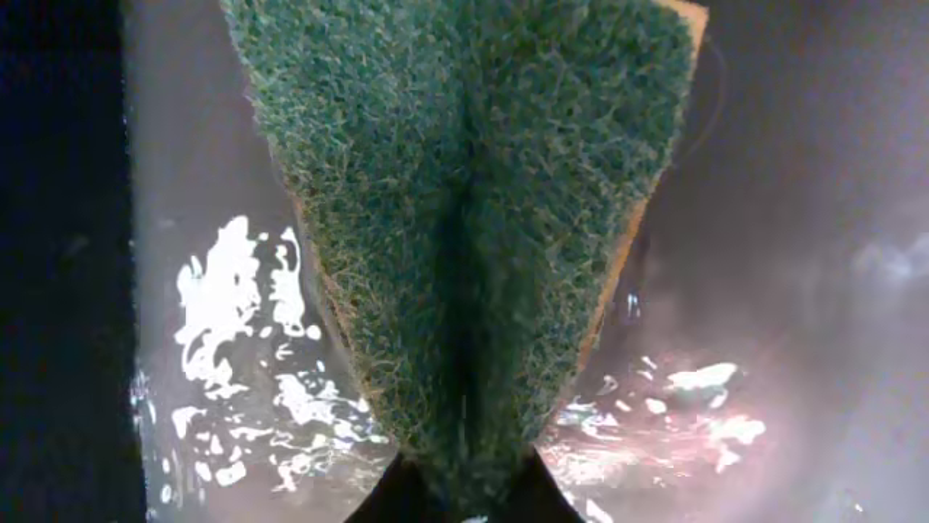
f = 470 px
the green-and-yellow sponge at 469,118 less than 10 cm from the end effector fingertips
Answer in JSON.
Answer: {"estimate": true}
